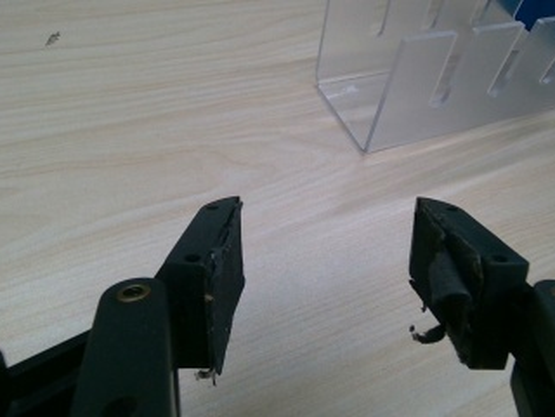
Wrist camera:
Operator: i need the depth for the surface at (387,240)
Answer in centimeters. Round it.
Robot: 17
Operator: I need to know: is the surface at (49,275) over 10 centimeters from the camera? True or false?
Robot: True.
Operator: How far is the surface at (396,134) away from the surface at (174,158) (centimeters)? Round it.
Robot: 12
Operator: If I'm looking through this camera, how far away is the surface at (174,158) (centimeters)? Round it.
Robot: 19
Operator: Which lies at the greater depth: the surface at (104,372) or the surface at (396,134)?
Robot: surface at (396,134)
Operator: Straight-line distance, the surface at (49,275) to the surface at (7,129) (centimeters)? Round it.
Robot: 9
